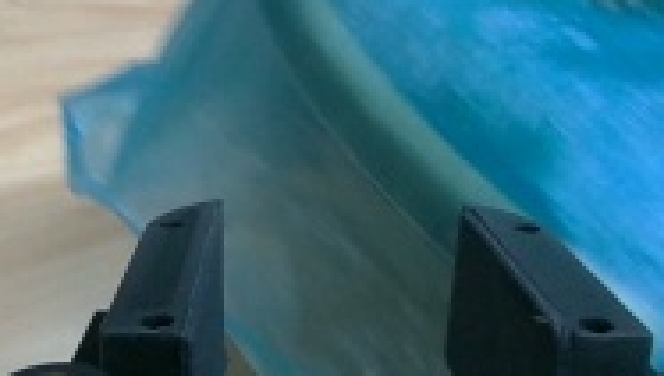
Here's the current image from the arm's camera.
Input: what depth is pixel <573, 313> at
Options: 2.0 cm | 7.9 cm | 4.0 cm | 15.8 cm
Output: 7.9 cm
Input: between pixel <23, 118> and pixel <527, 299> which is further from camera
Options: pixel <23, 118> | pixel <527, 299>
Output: pixel <23, 118>
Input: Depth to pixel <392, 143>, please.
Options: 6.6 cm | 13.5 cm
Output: 13.5 cm
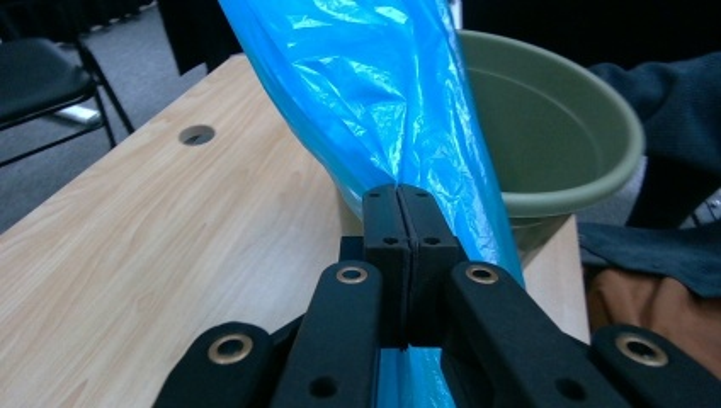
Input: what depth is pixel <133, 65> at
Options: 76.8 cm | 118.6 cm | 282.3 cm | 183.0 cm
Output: 183.0 cm
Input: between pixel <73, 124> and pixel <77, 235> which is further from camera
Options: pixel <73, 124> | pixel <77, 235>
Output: pixel <73, 124>
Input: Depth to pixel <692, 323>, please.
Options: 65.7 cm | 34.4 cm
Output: 34.4 cm
